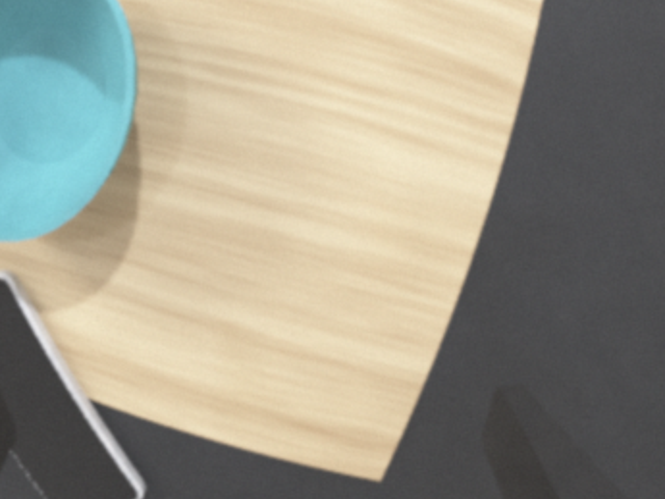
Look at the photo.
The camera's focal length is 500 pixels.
<question>Is the bowl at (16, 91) inside 4 inches of the manipulator's finger tips? Write 1 for yes and 0 for no.</question>
<answer>0</answer>
<question>Determine if the end effector, advanced 8 inches along its pointing direction, would still be short of the phone. Write 1 for yes and 0 for no.</question>
<answer>0</answer>
<question>Estimate how much forward motion is left before the fingertips draw even with the surface at (376, 224). (in inches) Leave out the unit.</question>
<answer>4.7</answer>
<question>Please check if the fingers are aligned to the surface at (376, 224) within 0.8 inches. Write 1 for yes and 0 for no.</question>
<answer>0</answer>
<question>Within 1 inch, is the end effector aimed at the surface at (176, 320)? Write 1 for yes and 0 for no.</question>
<answer>0</answer>
<question>how much do we shift the wrist sideways to center the fingers on the phone
(in inches)</question>
<answer>left 4.6</answer>
<question>How far forward along the approach axis does the surface at (176, 320) sit relative to the gripper's fingertips (inches)? Leave out the unit.</question>
<answer>4.7</answer>
